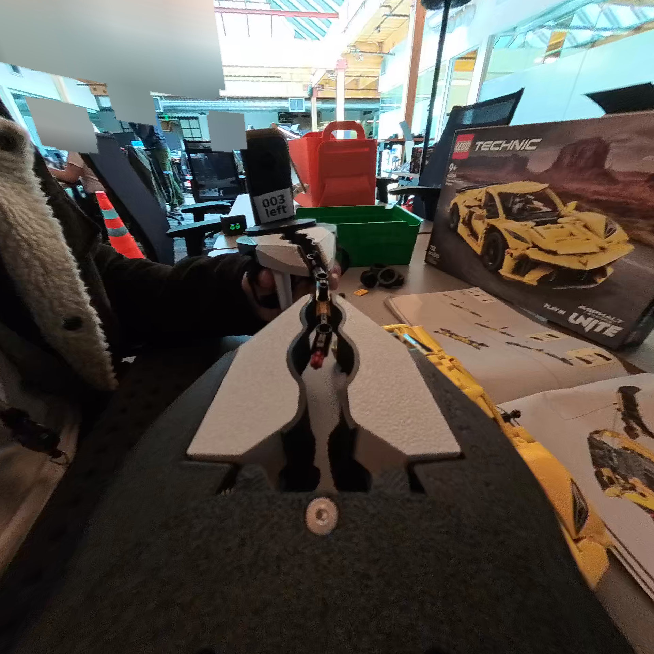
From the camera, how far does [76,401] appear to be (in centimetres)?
30.7

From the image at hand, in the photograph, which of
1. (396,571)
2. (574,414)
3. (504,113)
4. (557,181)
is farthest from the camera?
(504,113)

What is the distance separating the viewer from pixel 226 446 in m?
0.07

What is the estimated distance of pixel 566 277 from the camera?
398mm

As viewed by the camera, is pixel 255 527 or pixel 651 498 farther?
pixel 651 498

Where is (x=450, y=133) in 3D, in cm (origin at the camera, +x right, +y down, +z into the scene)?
(58.1, -91.1, 129.4)

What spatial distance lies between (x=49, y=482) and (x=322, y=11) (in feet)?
22.77

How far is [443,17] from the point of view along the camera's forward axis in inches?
86.20

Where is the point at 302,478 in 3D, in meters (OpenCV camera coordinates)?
(-0.021, 0.129, 0.233)

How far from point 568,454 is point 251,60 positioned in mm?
6768

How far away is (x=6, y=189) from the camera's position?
21.4 centimetres

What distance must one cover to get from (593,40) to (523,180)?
5.56 meters

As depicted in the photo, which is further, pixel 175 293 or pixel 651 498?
pixel 175 293

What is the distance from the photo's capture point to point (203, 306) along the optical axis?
0.35 m

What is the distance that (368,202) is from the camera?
1.15 meters

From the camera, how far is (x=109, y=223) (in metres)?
1.93

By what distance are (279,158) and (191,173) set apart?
3145 millimetres
